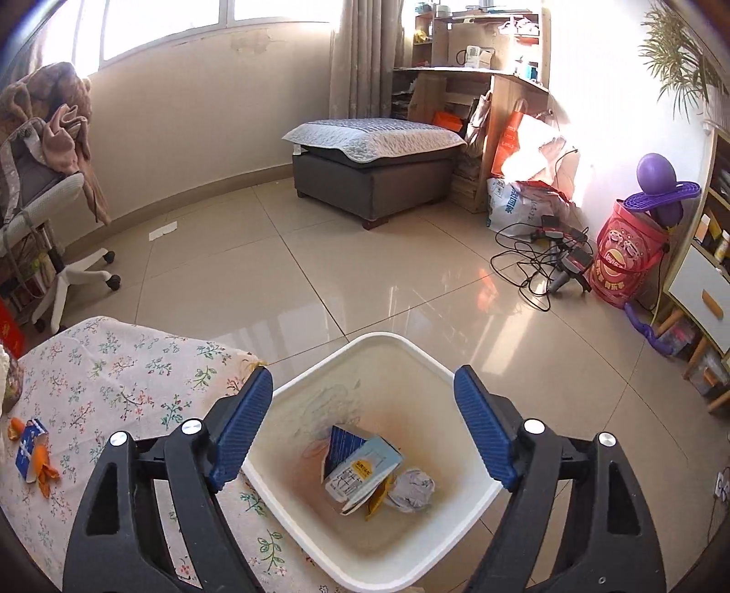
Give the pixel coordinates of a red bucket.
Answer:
[625,256]

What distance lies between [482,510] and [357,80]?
1746mm

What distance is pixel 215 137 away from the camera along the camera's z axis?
1273 mm

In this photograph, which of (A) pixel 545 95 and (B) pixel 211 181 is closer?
(A) pixel 545 95

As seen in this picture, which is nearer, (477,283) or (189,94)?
(477,283)

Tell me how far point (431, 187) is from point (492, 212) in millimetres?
299

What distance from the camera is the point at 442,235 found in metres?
1.065

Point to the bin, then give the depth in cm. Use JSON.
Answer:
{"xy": [295, 387], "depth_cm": 27.5}

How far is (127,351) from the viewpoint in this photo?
0.307 metres

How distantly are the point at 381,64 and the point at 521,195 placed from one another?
1.111 m

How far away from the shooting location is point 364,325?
707 millimetres

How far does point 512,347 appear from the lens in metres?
0.644

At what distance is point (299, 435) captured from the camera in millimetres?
322

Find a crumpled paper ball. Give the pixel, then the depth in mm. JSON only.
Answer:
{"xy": [413, 490], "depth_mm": 337}

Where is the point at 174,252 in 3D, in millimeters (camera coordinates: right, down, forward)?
(-810, -197, 990)

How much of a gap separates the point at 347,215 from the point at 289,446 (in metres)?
1.020

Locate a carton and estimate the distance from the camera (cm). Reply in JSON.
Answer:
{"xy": [360, 470], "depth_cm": 32.5}

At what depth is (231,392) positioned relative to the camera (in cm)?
28.9

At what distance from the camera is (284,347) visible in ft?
2.130

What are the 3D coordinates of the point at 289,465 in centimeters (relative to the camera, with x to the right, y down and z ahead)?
(-10.6, 23.3, 33.1)

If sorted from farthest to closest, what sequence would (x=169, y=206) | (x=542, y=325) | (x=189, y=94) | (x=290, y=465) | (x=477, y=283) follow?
(x=169, y=206) → (x=189, y=94) → (x=477, y=283) → (x=542, y=325) → (x=290, y=465)
